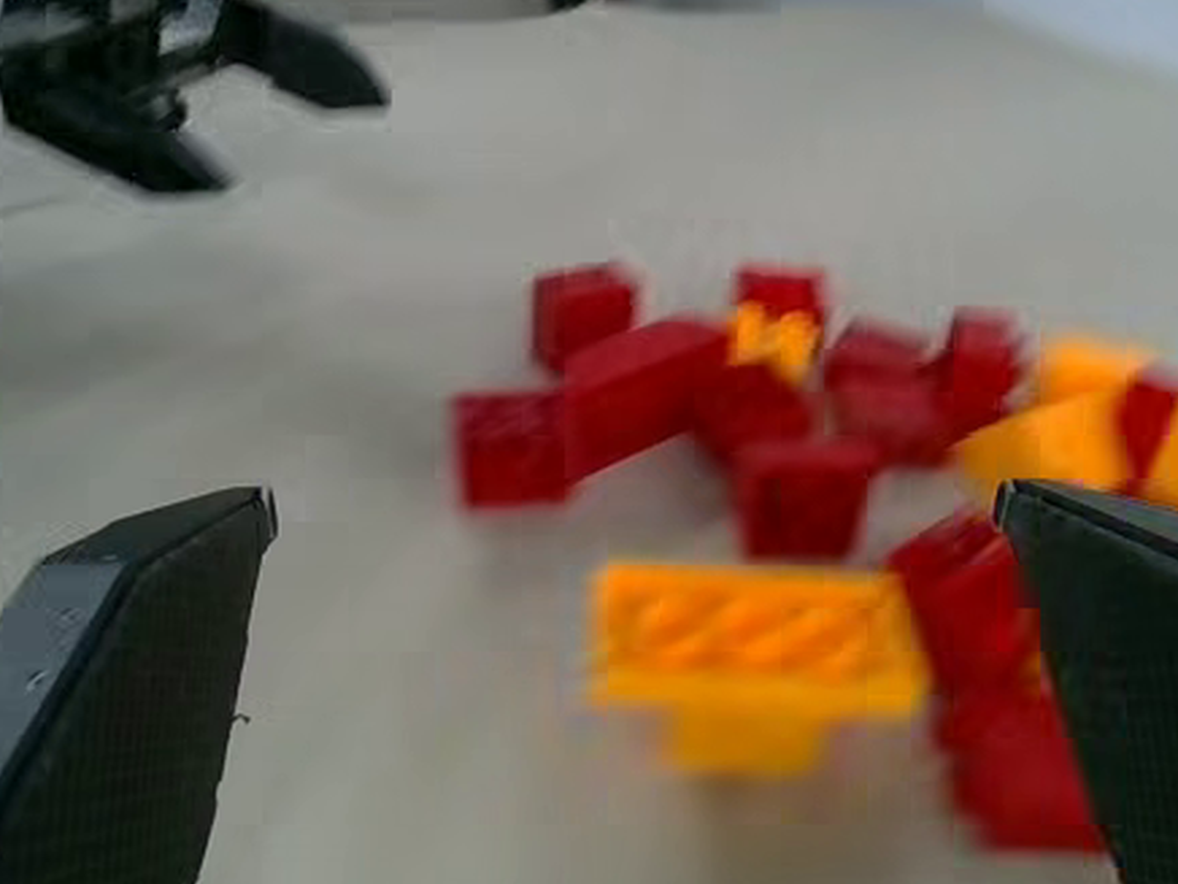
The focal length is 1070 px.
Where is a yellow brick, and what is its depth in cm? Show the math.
Location: (1060, 442)
Endpoints: (958, 464), (1121, 438)
Size in the image = √((1121 − 958)² + (464 − 438)²) = 165 px
Actual size ≈ 4.2 cm
Distance from the camera = focal length × actual size / size in the image = 1070 × 4.2 / 165 = 27.2 cm
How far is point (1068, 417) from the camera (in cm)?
28.1
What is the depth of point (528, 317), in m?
0.391
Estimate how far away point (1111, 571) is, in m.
0.084
